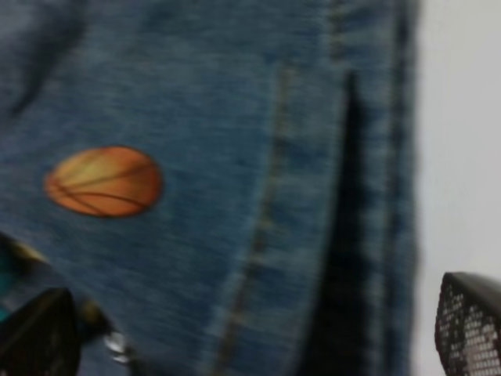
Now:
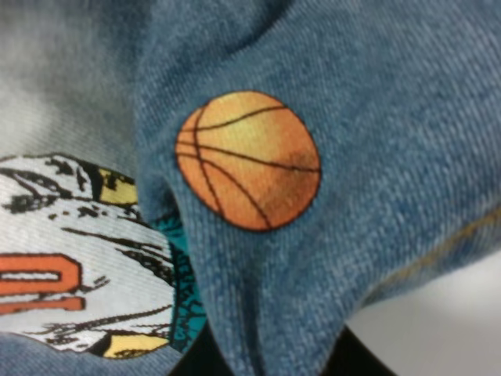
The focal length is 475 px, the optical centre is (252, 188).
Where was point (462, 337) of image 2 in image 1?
out of view
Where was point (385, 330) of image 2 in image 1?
out of view
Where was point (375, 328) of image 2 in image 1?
out of view
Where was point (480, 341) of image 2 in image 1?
out of view
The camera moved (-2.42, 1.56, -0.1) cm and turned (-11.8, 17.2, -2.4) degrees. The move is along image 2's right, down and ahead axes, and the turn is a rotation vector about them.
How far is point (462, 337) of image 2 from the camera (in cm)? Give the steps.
Match in image 1: out of view, so can't triangulate
Estimated depth: about 15.4 cm
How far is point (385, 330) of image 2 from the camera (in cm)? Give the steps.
Match in image 1: out of view, so can't triangulate
Estimated depth: about 15.4 cm
